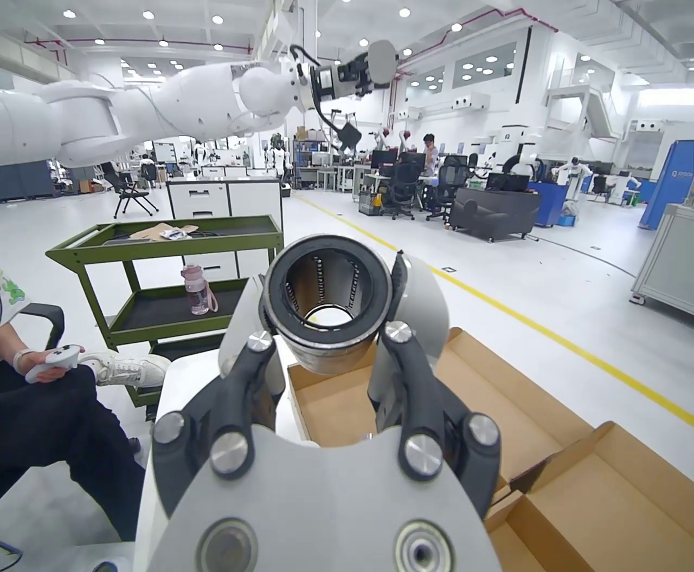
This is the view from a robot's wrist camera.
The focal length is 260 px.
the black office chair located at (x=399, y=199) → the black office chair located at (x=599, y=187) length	4.185 m
